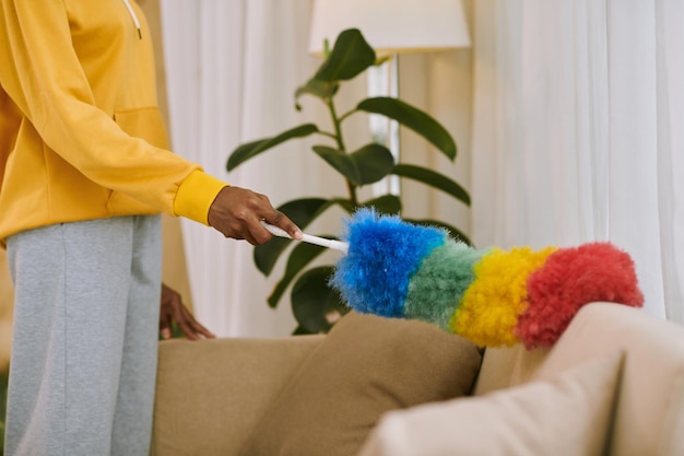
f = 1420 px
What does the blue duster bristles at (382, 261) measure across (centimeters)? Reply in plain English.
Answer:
It measures about 14 cm.
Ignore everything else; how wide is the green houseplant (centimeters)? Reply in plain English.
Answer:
The green houseplant: about 53 cm.
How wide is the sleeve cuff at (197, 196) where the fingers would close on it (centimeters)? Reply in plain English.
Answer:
7 cm, roughly.
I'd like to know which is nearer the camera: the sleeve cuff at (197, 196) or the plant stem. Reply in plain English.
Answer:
That's the sleeve cuff.
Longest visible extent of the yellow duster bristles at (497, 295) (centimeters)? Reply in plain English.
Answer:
Somewhere around 15 cm.
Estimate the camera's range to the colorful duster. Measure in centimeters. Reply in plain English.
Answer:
I'd say 201 cm.
